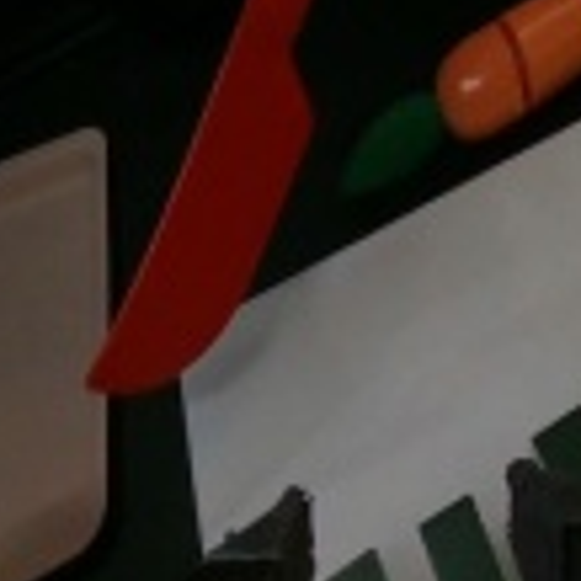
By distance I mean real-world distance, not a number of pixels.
Query: Let me check the distance from the point at column 343, row 397 to the point at column 333, row 194.
Result: Around 0.092 metres
Query: Which is closer: the point at column 333, row 194, the point at column 279, row 130?
Result: The point at column 279, row 130
Query: Tell me the distance from the camera to the point at column 135, row 461.
Result: Around 0.365 metres
Query: Find the depth of the point at column 130, row 541.
Result: Around 0.345 metres
Query: The point at column 343, row 397: less than 0.2 metres from camera? Return a boolean.
Result: False
Query: how far away is the point at column 135, row 461 from the point at column 381, row 327
Result: Around 0.115 metres
Query: Along the viewing direction, how far away is the point at column 194, row 557?
Result: Around 0.330 metres
